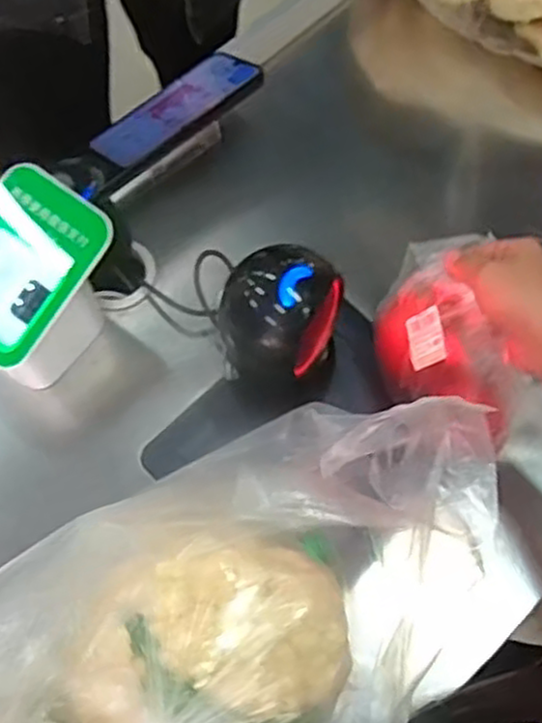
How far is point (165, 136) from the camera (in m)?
0.64
